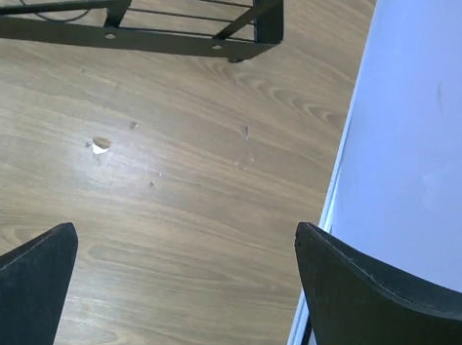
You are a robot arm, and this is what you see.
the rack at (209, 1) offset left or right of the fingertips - right by 1.8 cm
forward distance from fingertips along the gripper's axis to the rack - 31.7 cm
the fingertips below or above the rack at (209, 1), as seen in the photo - below
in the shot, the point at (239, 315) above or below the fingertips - below
